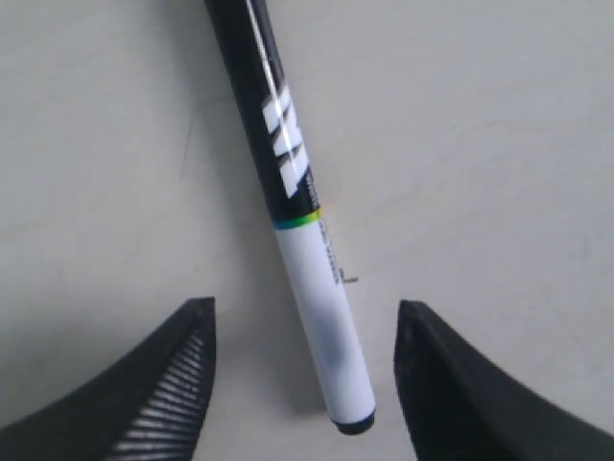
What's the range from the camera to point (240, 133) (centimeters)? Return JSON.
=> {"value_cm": 13.9}
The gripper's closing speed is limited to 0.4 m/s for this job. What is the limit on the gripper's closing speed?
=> 0.4 m/s
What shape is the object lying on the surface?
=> A long, thin cylinder.
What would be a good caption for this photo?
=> A pen-like object rests on a plain surface in front of two ridged gripper fingers.
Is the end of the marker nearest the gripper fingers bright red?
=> No, it's white with a black tip.
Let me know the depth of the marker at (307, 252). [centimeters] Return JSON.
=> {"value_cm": 13.3}
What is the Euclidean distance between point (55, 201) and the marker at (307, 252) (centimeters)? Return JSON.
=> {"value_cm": 8.0}
